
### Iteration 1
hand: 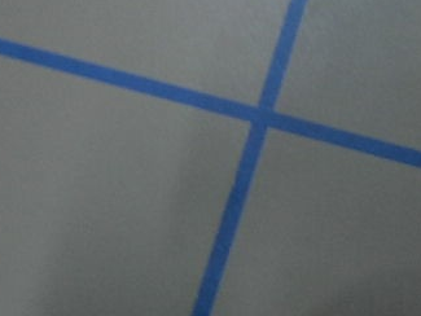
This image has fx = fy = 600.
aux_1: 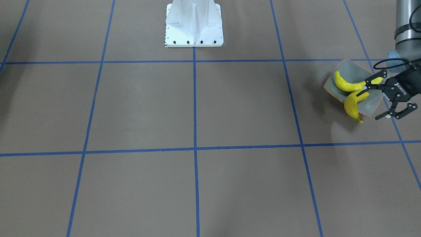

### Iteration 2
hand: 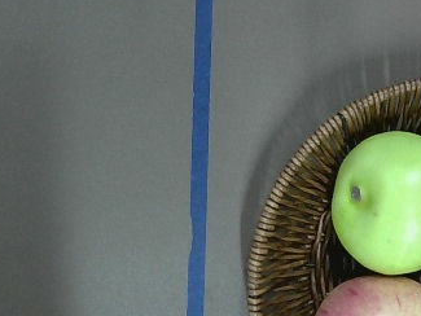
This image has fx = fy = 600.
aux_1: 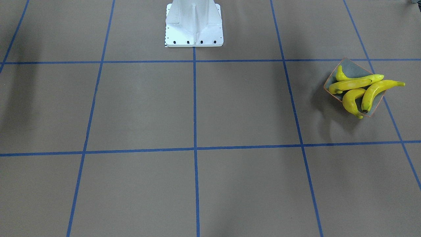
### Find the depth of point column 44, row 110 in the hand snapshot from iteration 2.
34.9 centimetres

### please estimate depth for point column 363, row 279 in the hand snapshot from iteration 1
32.9 centimetres

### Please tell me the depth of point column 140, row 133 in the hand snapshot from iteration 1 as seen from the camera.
35.0 centimetres

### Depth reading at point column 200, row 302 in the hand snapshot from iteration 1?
33.1 centimetres

